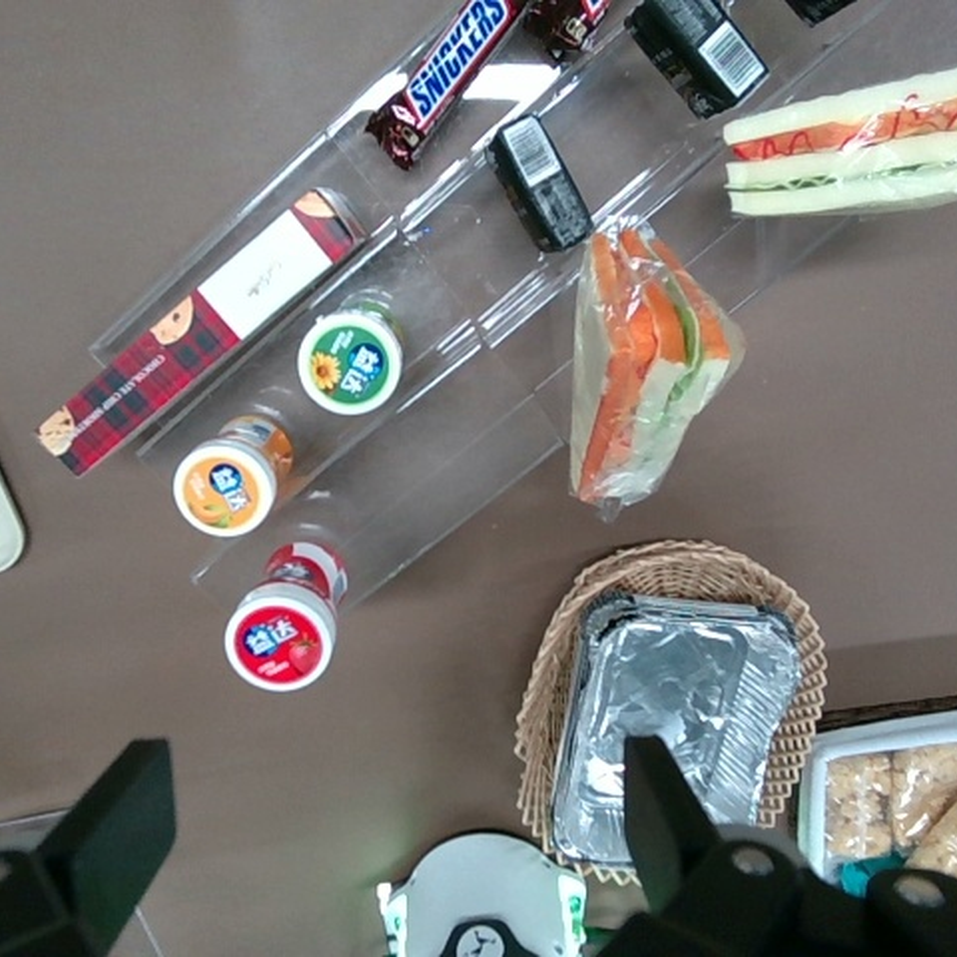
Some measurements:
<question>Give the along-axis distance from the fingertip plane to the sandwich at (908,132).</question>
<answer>0.212 meters</answer>
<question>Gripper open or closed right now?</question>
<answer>Open</answer>
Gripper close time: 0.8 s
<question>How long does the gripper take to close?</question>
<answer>The gripper takes 0.8 s to close.</answer>
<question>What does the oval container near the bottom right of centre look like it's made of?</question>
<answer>Woven wicker</answer>
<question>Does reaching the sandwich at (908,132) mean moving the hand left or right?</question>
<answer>right</answer>
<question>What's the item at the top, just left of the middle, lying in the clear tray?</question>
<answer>A Snickers bar</answer>
